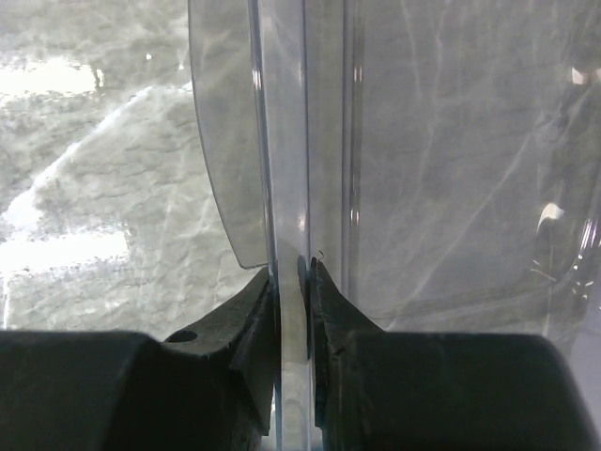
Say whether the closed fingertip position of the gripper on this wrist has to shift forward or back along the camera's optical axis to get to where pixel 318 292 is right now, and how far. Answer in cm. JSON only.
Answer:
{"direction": "back", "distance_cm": 4.2}

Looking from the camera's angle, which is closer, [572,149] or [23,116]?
[23,116]

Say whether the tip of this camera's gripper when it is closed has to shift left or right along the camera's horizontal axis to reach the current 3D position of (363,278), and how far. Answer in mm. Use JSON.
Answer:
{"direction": "right", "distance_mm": 40}

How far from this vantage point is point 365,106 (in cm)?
19.2

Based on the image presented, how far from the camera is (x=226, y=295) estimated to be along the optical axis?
0.684 ft

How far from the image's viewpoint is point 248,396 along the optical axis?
72mm

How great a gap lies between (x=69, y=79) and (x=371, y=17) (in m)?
0.139

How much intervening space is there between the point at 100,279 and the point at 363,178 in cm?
14.8

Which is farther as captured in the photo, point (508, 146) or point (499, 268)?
point (499, 268)

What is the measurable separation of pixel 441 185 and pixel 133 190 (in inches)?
6.69

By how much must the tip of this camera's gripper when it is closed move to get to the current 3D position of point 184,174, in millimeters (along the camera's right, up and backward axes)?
(-55, 42, -30)

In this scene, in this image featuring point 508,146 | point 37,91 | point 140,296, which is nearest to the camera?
point 37,91

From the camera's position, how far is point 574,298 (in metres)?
0.292

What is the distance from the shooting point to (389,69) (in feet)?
0.618

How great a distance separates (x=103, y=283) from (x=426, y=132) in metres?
0.191

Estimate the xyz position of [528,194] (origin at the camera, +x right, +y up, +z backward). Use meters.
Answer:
(0.145, 0.019, -0.242)

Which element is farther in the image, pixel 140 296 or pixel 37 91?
pixel 140 296

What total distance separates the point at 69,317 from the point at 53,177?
0.074 m

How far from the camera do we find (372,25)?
0.179 m

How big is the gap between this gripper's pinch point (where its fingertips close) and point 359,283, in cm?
9.1

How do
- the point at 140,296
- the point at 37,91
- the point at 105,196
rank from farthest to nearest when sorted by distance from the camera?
the point at 140,296
the point at 105,196
the point at 37,91

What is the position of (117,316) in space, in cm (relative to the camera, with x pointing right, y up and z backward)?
(-10.1, -4.9, -19.6)

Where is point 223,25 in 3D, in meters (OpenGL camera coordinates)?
(-0.037, 0.087, -0.162)

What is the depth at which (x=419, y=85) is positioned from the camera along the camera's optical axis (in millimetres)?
196

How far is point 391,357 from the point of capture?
3.3 centimetres

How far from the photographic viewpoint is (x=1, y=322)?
181 millimetres
